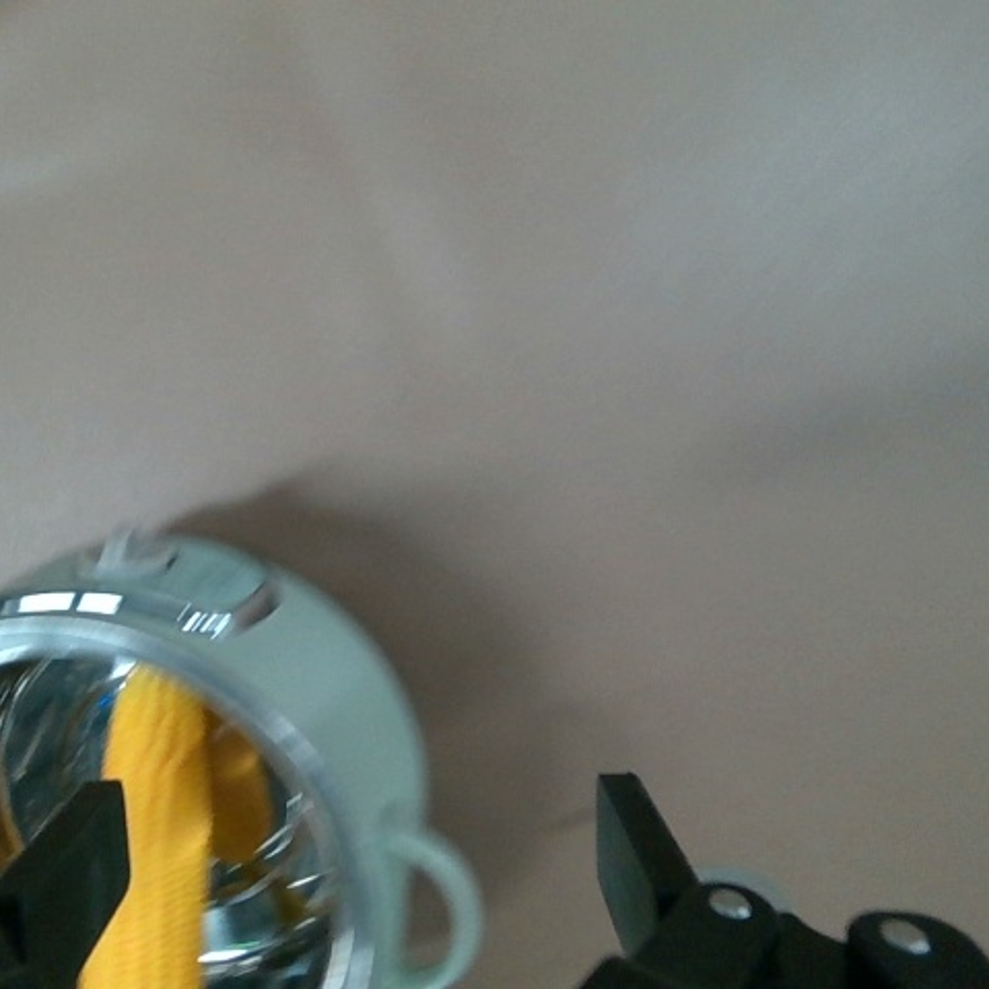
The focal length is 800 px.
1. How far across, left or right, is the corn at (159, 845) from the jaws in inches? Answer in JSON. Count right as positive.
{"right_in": -3.4}
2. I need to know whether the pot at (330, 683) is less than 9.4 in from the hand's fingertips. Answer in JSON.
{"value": true}
